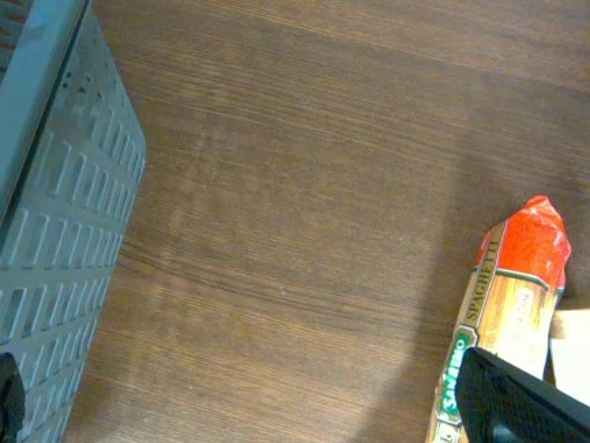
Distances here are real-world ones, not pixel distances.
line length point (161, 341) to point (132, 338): 2.7 cm
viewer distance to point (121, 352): 39.3 cm
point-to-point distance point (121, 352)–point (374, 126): 32.0 cm
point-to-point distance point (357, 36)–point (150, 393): 39.7 cm
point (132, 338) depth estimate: 39.5 cm
